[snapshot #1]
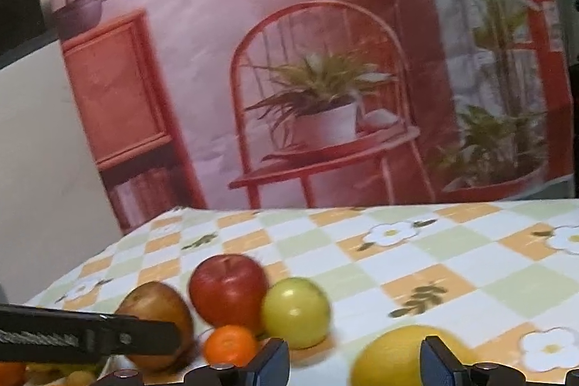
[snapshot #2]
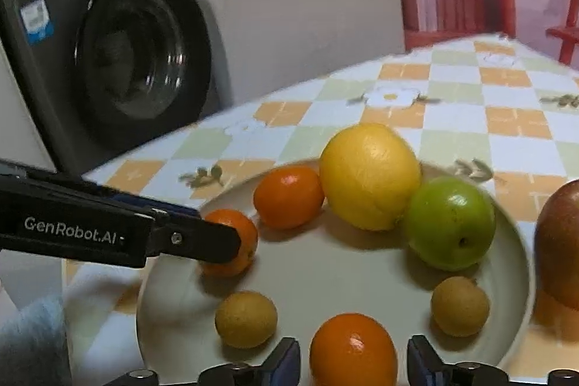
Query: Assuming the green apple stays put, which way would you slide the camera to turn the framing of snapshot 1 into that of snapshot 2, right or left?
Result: Left.
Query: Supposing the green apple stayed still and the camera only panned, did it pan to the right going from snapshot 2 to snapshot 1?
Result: Yes.
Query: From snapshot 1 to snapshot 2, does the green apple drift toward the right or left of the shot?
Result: Right.
